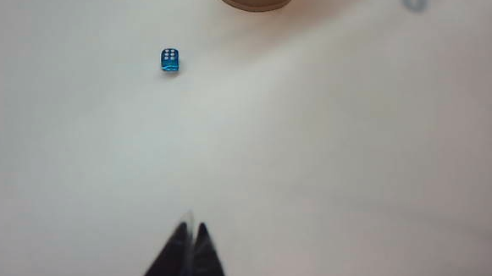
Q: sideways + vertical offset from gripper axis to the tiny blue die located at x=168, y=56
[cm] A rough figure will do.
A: It's 3 centimetres to the left and 3 centimetres down in the gripper's frame.
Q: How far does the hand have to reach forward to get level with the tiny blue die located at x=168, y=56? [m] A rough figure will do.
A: 0.17 metres forward.
